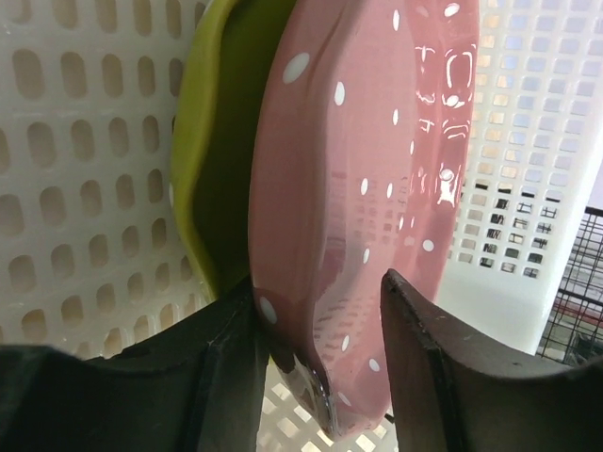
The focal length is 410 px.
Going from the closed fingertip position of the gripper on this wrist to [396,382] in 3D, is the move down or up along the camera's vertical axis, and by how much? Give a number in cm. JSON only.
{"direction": "down", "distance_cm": 2.2}

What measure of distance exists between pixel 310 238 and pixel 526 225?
0.207 meters

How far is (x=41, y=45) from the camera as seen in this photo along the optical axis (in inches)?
3.66

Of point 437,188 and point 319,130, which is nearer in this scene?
point 319,130

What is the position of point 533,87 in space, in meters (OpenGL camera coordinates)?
(0.132, 0.079, -0.223)

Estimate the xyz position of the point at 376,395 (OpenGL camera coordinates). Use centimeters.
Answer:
(3.0, -6.7, -16.0)

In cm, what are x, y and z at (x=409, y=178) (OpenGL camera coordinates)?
(5.0, 2.2, -18.5)

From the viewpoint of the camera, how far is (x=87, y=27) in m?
0.098

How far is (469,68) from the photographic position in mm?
194

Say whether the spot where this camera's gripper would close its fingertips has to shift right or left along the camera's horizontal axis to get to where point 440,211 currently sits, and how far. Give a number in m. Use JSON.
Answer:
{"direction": "right", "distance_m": 0.065}

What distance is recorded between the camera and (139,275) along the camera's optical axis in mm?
130

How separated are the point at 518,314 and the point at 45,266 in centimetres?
25.8

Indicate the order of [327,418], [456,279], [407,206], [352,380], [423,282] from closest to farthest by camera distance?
[327,418] → [352,380] → [407,206] → [423,282] → [456,279]

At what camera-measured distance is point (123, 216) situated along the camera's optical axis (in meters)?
0.121

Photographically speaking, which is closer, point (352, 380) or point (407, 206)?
point (352, 380)

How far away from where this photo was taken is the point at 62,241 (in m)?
0.109

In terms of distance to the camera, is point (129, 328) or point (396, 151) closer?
point (129, 328)

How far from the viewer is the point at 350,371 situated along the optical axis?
158 millimetres

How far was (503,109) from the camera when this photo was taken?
23.5 cm

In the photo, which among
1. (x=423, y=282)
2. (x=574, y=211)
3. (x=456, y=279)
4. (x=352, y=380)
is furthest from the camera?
(x=456, y=279)

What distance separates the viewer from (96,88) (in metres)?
0.104

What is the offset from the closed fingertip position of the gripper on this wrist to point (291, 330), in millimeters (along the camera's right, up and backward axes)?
(-11, -8, 44)

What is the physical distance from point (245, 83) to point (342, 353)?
102 millimetres

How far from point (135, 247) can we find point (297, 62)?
0.074 m

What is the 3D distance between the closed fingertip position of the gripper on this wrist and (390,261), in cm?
4.9

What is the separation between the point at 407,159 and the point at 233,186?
88 mm

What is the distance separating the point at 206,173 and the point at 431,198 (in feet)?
0.445
